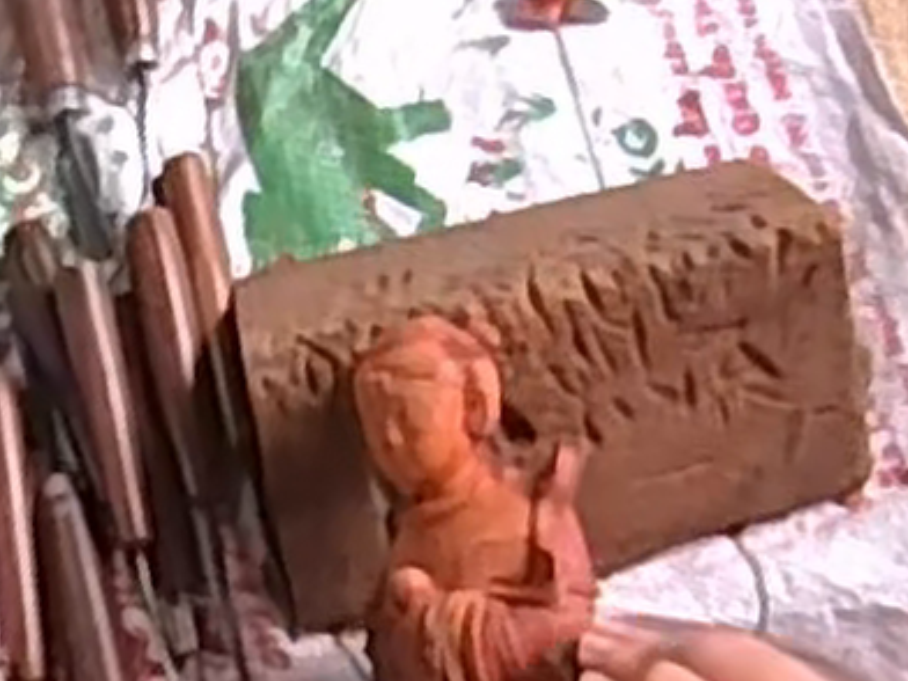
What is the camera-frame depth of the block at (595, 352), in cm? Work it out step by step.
Edges: (258, 460), (856, 323)
Actual size parallel to the image plane ≈ 21.3 cm
Apparent size = √((856 − 258)² + (460 − 323)²) = 613 px
Focal length ≈ 1850 px
Distance from the camera = focal length × actual size ÷ apparent size = 1850 × 21.3 ÷ 613 = 64.3 cm
